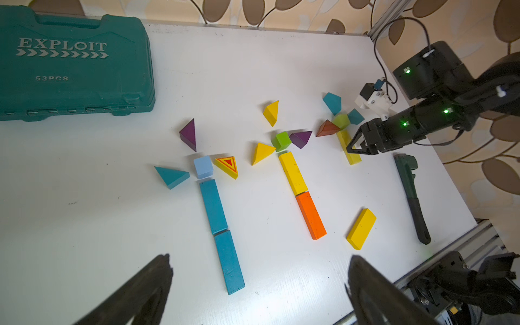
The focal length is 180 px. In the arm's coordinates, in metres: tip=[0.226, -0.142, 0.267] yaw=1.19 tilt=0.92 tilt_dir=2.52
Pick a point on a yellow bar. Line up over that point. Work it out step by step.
Yellow bar: pixel (291, 169)
Spot straight below the gripper: (217, 253)
Error right in the picture ≈ 0.146 m
Error up in the picture ≈ 0.157 m
Picture right, in the arm's axes = (cos(yaw), sin(yaw)) = (cos(1.19), sin(1.19)) = (0.372, 0.928)
Picture up, in the arm's axes = (-sin(yaw), cos(yaw)) = (-0.928, 0.372)
Move = error right × picture right + error up × picture up = 0.146 × (0.372, 0.928) + 0.157 × (-0.928, 0.372) = (-0.091, 0.194) m
Goal = tip + move = (0.226, -0.142) + (-0.091, 0.194) = (0.135, 0.052) m
Distance to move = √((-0.091)² + 0.194²) = 0.214 m
Lined up to begin with (within 0.02 m)? 0.214 ≥ 0.02, so no
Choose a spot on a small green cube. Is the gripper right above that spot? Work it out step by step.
Small green cube: pixel (280, 142)
Spot straight below the gripper: (217, 253)
Error right in the picture ≈ 0.116 m
Error up in the picture ≈ 0.207 m
Picture right, in the arm's axes = (cos(yaw), sin(yaw)) = (cos(1.19), sin(1.19)) = (0.372, 0.928)
Picture up, in the arm's axes = (-sin(yaw), cos(yaw)) = (-0.928, 0.372)
Move = error right × picture right + error up × picture up = 0.116 × (0.372, 0.928) + 0.207 × (-0.928, 0.372) = (-0.149, 0.185) m
Goal = tip + move = (0.226, -0.142) + (-0.149, 0.185) = (0.077, 0.043) m
Distance to move = √((-0.149)² + 0.185²) = 0.238 m
Lined up (within 0.02 m)? 0.238 ≥ 0.02, so no
